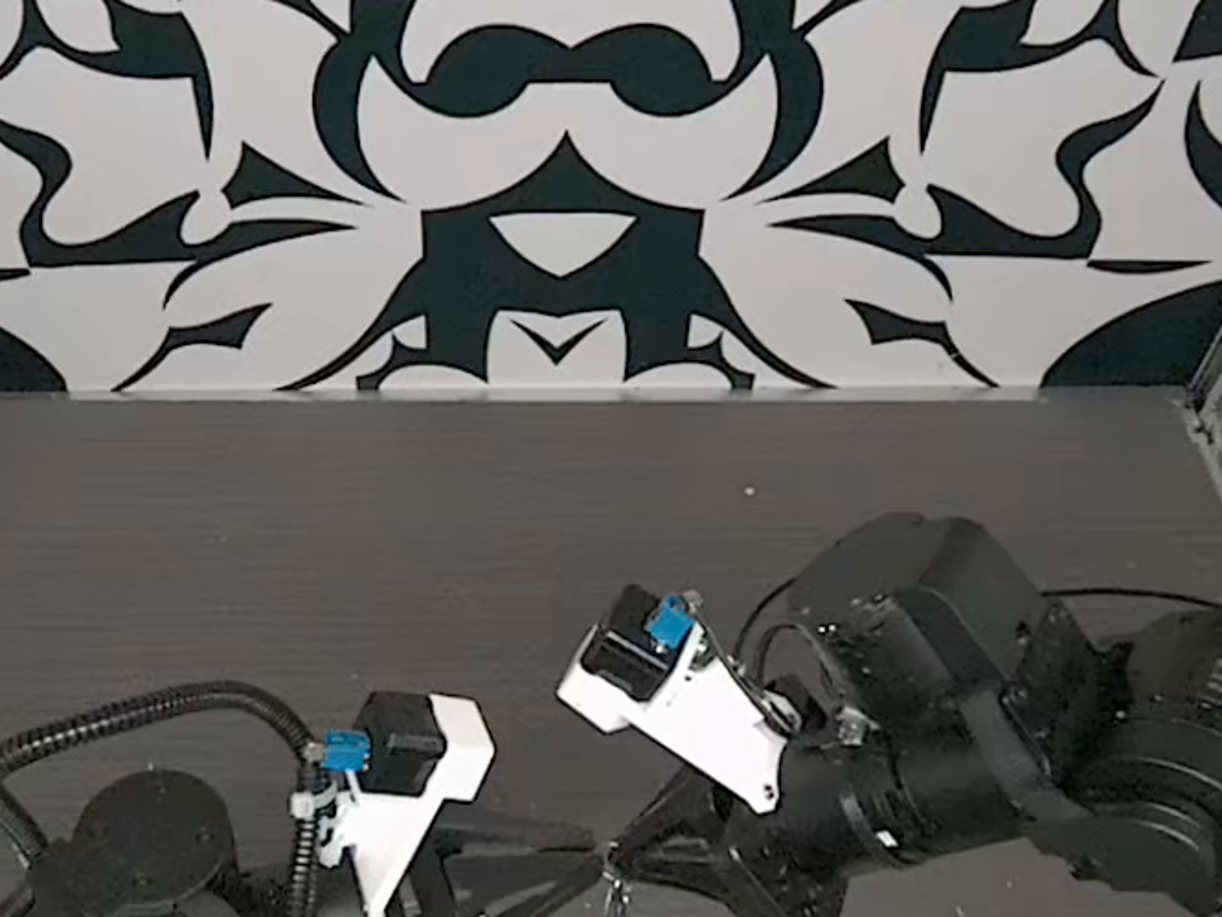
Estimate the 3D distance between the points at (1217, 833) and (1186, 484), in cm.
90.2
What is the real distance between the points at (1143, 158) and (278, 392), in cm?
74.5
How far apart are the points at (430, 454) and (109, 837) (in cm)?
76.0
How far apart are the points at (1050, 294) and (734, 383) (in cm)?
27.7
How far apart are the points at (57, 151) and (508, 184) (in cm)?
35.5
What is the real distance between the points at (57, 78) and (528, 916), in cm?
74.4
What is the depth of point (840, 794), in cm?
50.4
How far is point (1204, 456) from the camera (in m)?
1.230
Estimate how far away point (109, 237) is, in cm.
114.8
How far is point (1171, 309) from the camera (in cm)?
120.0
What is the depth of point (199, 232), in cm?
114.9
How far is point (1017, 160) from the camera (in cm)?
110.4
